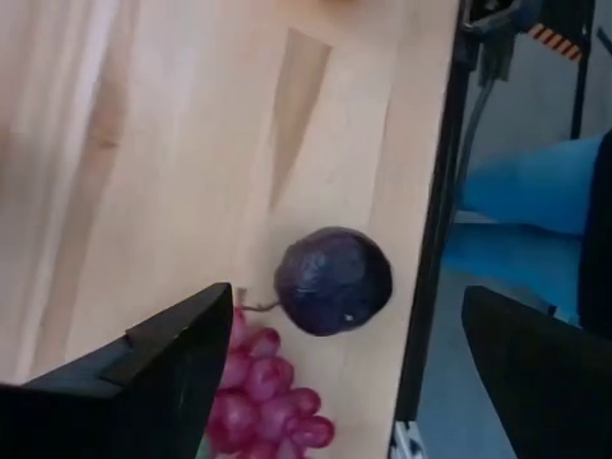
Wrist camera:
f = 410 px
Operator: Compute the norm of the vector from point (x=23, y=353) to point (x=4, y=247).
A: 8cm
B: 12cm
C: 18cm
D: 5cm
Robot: D
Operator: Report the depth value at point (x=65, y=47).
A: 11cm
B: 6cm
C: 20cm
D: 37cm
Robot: C
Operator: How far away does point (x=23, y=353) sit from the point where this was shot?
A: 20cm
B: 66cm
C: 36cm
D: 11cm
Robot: A
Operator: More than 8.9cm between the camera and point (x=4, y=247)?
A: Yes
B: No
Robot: A
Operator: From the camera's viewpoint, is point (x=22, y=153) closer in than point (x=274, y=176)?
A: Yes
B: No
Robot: A
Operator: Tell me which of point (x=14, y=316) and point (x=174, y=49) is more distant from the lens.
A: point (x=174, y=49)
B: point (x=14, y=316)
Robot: A
